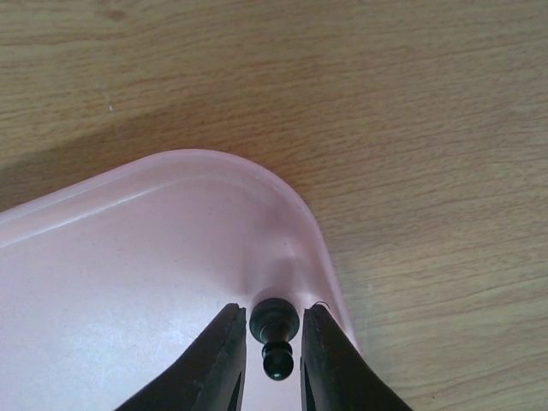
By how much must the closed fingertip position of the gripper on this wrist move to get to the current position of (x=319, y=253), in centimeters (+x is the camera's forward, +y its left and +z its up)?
(0.5, -1.2, 1.9)

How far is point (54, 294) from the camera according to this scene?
101 mm

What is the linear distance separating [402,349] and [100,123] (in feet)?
0.401

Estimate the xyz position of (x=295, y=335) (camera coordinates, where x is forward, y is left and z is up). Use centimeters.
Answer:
(10.3, -0.7, -4.0)

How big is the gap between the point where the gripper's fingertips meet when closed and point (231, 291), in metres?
0.018

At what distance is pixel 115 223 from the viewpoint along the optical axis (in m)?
0.095

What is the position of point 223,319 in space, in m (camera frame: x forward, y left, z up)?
(0.076, 0.011, -0.026)

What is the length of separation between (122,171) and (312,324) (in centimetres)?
6.1

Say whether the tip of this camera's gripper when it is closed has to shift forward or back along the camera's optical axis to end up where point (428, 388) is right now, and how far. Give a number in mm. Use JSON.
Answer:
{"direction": "forward", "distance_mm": 31}

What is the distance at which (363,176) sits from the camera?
0.098 m

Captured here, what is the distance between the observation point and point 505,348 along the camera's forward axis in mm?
122

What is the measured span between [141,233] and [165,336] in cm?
3.6

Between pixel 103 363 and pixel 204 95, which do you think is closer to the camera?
pixel 204 95

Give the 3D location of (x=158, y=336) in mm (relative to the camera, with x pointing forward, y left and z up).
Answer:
(108, 37, -43)

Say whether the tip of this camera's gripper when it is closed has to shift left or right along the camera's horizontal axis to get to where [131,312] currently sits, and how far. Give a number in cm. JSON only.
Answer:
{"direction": "left", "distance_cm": 4.6}

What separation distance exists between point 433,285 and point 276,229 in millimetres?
58

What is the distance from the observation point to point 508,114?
0.095 metres

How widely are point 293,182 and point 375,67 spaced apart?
3.8 cm

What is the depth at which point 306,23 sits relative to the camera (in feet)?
0.277

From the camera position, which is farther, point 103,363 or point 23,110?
point 103,363

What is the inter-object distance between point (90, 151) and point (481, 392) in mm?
161

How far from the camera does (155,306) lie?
0.105 metres

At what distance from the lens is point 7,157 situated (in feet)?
0.296

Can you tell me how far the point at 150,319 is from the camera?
0.347ft
